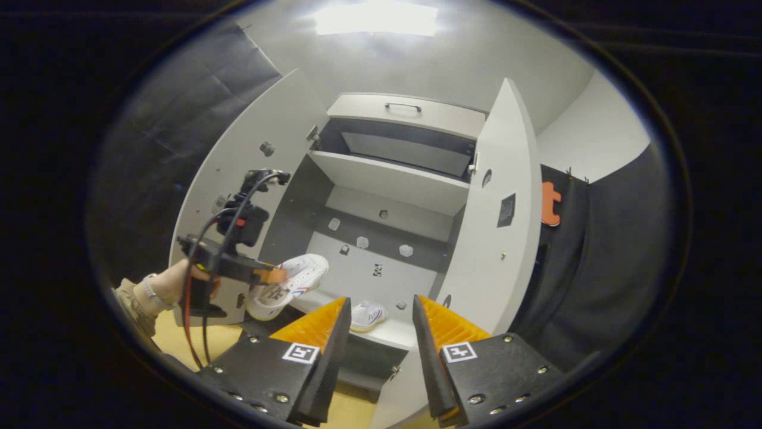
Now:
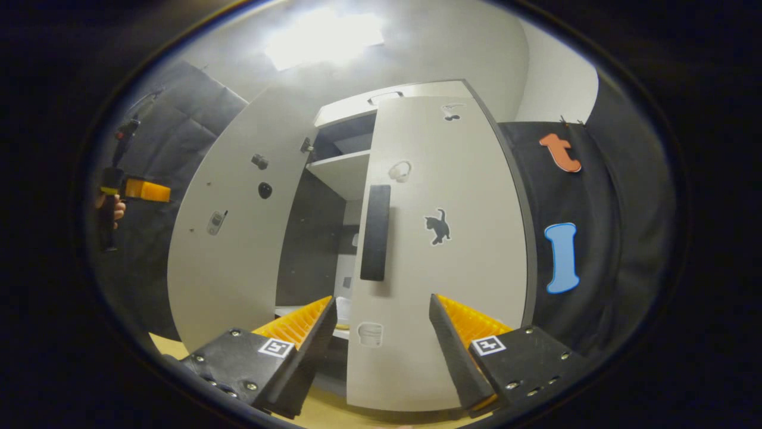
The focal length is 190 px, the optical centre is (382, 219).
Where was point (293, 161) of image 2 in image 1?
[297, 147]
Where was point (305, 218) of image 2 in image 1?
[294, 199]
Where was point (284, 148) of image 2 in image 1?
[293, 134]
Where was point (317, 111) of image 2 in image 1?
[335, 97]
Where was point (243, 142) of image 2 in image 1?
[259, 128]
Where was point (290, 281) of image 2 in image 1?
[269, 252]
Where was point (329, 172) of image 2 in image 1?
[330, 165]
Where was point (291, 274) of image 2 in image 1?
[271, 246]
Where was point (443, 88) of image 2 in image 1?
[462, 117]
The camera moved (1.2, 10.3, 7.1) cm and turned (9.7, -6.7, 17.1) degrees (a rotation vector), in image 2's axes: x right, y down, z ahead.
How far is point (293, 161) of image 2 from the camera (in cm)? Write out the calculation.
Same point in image 1: (297, 147)
Lens distortion: too large to triangulate
Depth by eye ≈ 45.3 cm
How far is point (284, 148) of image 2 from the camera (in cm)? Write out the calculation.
Same point in image 1: (293, 134)
Lens distortion: too large to triangulate
Depth by eye ≈ 41.6 cm
